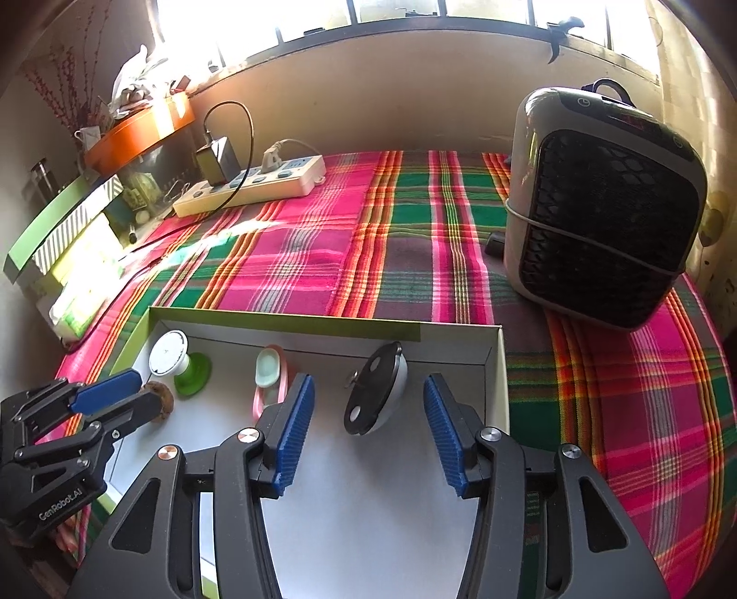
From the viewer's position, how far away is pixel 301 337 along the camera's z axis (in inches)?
6.08

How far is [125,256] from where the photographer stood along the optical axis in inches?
13.53

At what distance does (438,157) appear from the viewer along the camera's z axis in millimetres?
340

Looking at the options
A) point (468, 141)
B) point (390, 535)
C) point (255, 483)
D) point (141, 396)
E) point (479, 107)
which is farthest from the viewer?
point (468, 141)

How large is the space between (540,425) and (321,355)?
0.423 ft

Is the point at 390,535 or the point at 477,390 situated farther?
the point at 477,390

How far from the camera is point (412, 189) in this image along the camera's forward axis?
287 millimetres

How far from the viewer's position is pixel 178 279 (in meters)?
0.25

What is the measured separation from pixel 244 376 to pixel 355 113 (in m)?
0.44

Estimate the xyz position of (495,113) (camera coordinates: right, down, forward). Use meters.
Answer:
(0.200, -0.304, 0.329)

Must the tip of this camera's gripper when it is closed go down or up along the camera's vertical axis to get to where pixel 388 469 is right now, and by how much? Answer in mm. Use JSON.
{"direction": "down", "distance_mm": 39}

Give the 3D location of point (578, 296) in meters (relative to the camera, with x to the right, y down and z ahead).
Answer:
(0.122, -0.007, 0.130)

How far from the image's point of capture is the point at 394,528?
9.9 centimetres

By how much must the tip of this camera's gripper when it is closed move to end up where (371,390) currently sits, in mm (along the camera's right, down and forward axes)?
(1, 0, -5)

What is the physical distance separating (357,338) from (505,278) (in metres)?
0.11

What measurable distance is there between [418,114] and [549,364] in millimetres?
416

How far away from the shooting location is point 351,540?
9.8cm

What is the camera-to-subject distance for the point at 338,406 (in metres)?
0.14

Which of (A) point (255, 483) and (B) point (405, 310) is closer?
(A) point (255, 483)

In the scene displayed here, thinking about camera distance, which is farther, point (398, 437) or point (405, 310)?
point (405, 310)

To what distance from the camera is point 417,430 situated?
12.9 cm

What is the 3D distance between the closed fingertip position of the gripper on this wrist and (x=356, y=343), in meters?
0.03

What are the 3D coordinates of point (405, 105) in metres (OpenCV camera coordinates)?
(0.061, -0.324, 0.365)

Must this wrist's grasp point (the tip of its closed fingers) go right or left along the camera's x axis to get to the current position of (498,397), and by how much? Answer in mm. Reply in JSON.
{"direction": "right", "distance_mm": 55}

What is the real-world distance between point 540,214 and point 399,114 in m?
0.38

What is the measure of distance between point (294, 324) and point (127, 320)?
240 millimetres

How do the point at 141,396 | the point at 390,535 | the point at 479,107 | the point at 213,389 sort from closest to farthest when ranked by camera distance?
the point at 390,535 < the point at 141,396 < the point at 213,389 < the point at 479,107
